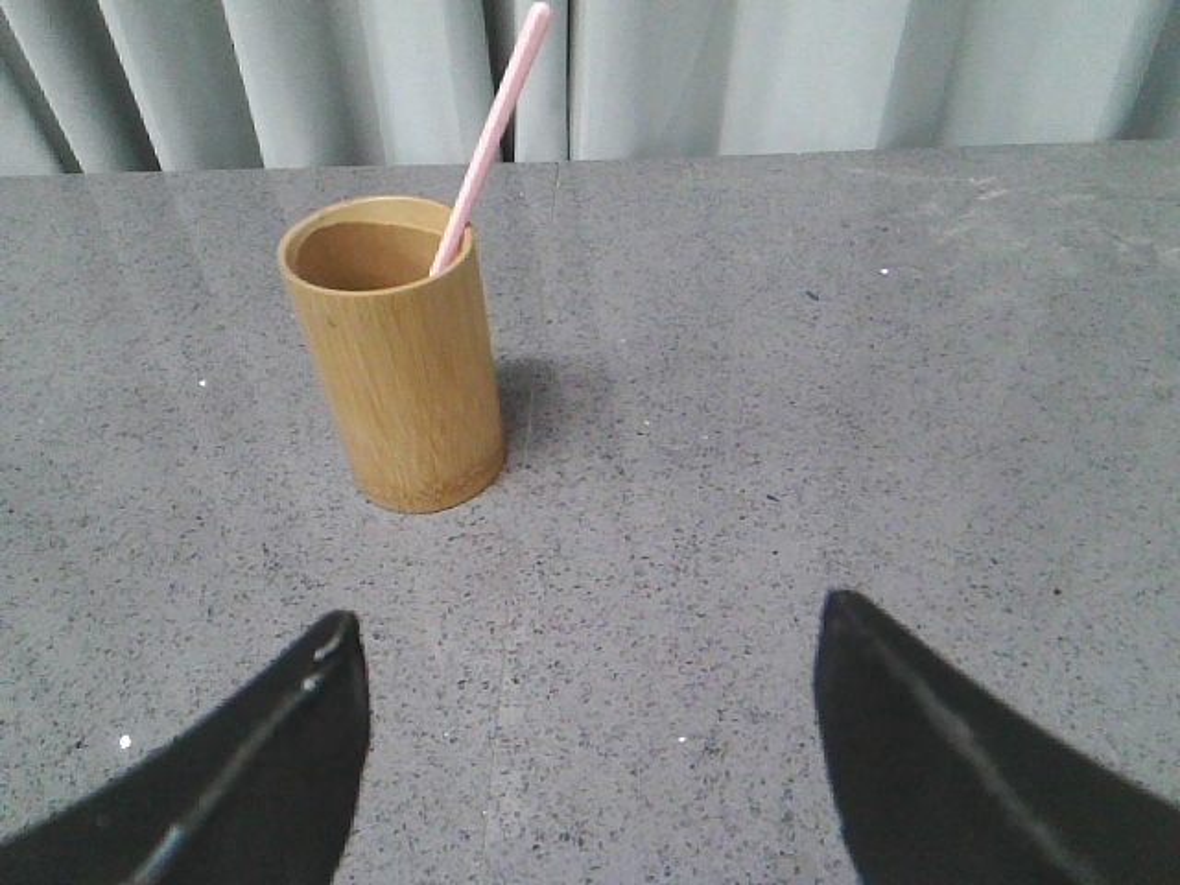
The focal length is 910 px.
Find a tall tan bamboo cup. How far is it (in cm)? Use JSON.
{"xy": [399, 342], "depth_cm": 36.6}
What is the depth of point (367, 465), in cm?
42.4
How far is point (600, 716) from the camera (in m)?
0.36
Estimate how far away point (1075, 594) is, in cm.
39.1
